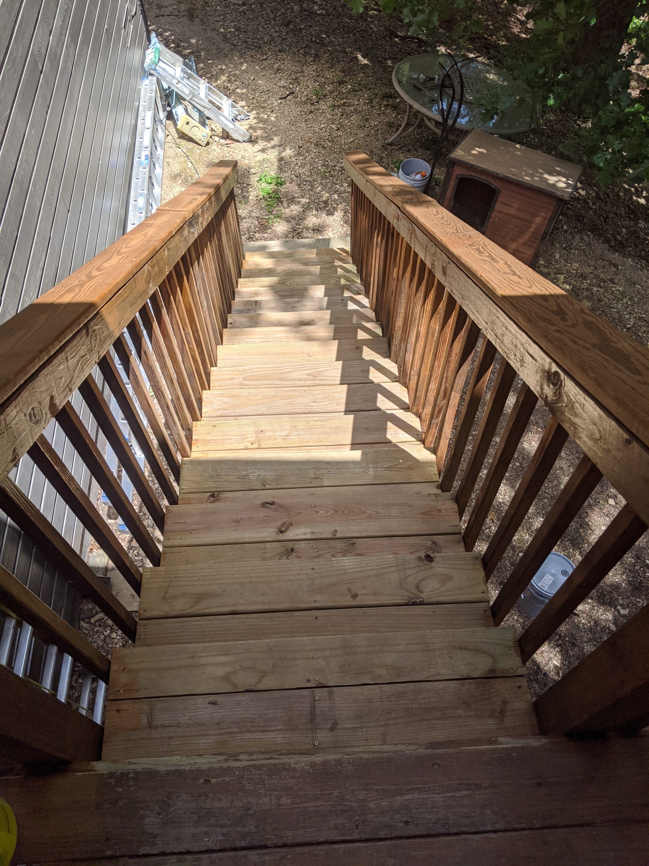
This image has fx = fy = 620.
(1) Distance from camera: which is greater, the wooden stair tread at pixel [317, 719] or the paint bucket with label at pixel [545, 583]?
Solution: the paint bucket with label
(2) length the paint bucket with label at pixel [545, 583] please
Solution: ~0.36 m
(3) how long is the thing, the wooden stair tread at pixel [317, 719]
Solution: ~1.04 m
